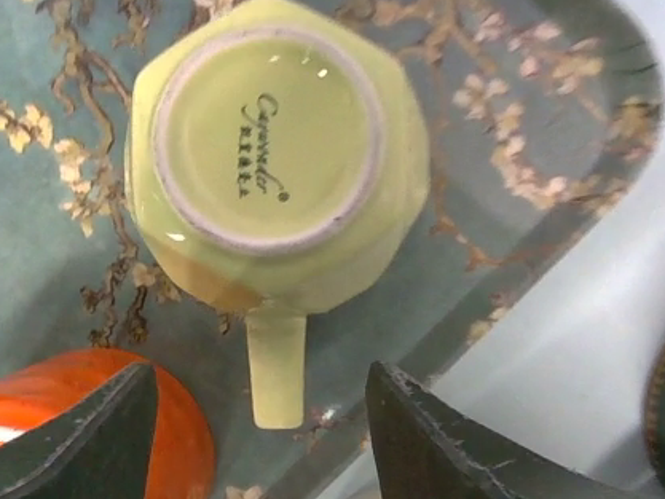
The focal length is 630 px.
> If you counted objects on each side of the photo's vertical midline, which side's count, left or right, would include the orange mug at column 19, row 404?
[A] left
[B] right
[A]
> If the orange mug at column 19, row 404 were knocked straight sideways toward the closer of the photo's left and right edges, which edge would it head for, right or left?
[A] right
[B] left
[B]
